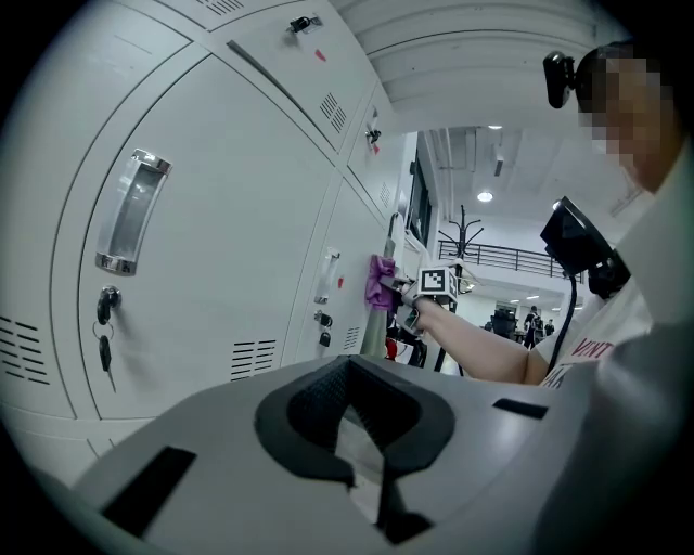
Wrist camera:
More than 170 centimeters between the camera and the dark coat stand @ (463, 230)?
No.

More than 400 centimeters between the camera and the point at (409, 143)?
No.

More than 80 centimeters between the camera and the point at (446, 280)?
No.

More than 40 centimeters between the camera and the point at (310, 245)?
No.

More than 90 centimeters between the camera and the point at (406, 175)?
Yes.

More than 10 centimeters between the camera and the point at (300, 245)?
Yes.

